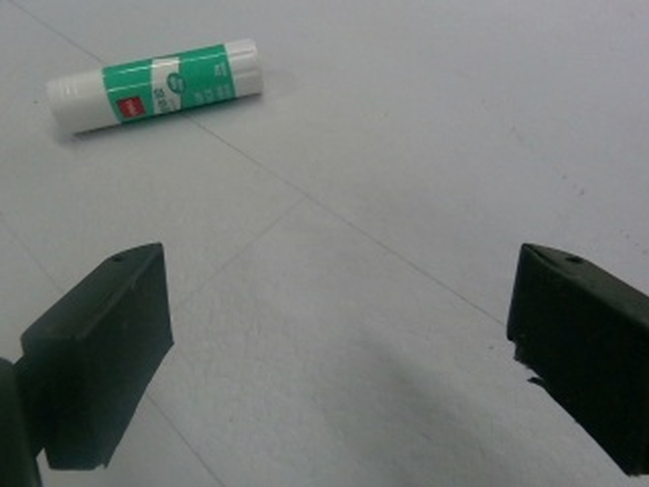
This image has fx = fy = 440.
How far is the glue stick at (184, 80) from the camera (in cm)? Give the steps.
Actual span ≈ 9.5 cm
Opposite edges: (52, 107), (259, 66)
Span in the image = sqrt((259 - 52)^2 + (107 - 66)^2) = 211 px
Distance from the camera = focal length * actual span / span in the image = 440 * 9.5 / 211 = 19.8 cm
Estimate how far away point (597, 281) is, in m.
0.077
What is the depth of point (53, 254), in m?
0.172
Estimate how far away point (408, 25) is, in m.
0.251
